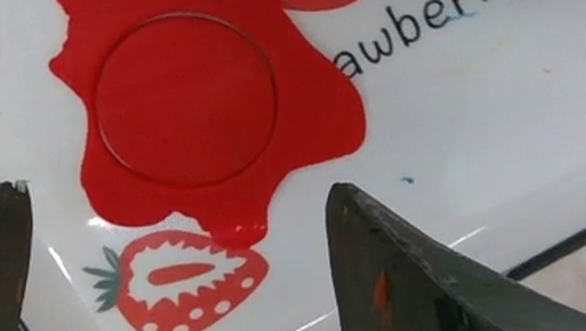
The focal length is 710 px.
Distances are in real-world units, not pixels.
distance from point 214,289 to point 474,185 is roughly 0.110 m
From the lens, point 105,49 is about 0.249 m away.
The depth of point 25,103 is 0.249 m.
